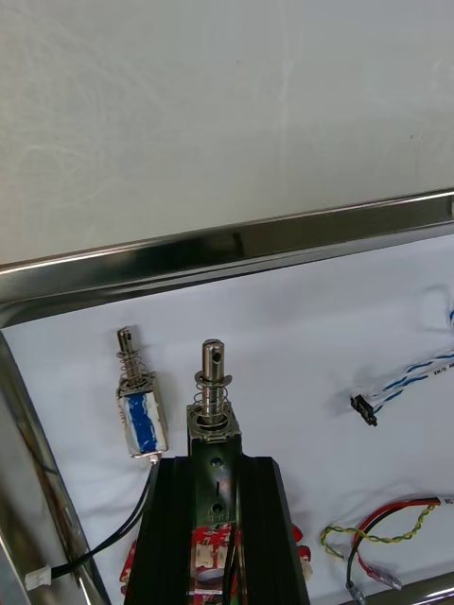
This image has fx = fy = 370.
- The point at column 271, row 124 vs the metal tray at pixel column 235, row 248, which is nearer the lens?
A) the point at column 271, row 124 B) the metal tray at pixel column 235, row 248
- B) the metal tray at pixel column 235, row 248
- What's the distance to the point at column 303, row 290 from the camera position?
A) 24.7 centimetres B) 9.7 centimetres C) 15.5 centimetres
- C) 15.5 centimetres
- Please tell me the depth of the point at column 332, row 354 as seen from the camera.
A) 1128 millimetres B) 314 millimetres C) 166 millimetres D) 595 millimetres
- C) 166 millimetres
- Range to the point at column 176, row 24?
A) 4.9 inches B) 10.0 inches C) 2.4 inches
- A) 4.9 inches
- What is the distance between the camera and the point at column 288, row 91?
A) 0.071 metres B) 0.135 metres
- B) 0.135 metres
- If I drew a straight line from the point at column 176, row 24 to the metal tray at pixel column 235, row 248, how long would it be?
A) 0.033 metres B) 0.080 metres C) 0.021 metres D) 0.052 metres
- B) 0.080 metres
